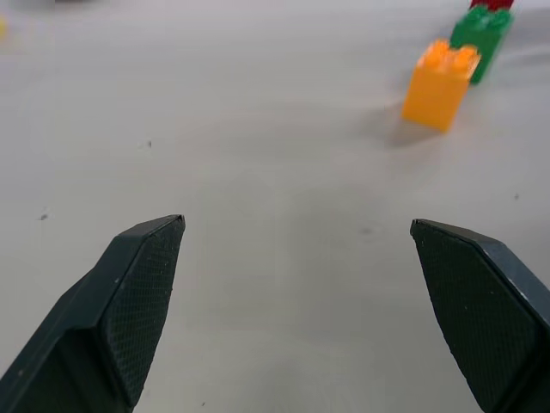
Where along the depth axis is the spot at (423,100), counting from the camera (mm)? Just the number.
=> 226
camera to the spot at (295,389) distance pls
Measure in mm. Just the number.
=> 100
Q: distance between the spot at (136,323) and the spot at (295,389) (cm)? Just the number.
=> 5.6
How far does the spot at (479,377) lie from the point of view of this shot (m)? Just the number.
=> 0.069
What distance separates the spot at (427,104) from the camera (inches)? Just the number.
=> 8.9
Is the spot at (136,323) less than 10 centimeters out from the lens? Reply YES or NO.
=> YES
